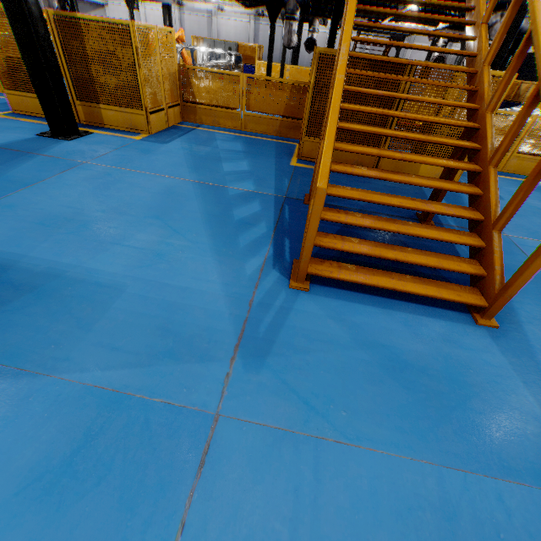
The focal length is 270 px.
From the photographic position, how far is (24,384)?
6.57 feet

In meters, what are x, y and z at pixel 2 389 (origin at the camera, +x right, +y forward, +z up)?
(-1.95, 1.96, -0.86)

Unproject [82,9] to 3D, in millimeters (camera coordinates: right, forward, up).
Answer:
(-20566, 29578, 28515)

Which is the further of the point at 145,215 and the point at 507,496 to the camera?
the point at 145,215

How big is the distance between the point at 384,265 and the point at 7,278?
4.35 m

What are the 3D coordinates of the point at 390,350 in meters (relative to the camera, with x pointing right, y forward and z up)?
(1.15, 2.60, -0.77)

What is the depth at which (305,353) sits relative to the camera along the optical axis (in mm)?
2467

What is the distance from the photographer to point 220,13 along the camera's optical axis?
1092 inches

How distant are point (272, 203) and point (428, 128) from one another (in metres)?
4.77

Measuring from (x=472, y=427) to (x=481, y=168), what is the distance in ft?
10.3

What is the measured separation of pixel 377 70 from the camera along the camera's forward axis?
5.67m

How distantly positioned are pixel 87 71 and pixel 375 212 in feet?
25.0

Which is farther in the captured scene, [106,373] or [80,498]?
[106,373]

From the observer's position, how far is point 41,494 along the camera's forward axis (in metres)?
1.55

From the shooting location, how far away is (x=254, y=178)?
5617 mm

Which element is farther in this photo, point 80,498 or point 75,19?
point 75,19

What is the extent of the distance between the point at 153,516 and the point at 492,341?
130 inches

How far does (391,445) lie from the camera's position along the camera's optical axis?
1.95 meters

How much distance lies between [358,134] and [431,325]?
522 cm

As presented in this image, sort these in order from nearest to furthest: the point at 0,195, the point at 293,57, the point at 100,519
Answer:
the point at 100,519 → the point at 0,195 → the point at 293,57

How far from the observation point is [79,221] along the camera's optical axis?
12.2 feet

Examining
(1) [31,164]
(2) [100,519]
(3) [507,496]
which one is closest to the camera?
(2) [100,519]

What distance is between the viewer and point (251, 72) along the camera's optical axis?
56.8ft
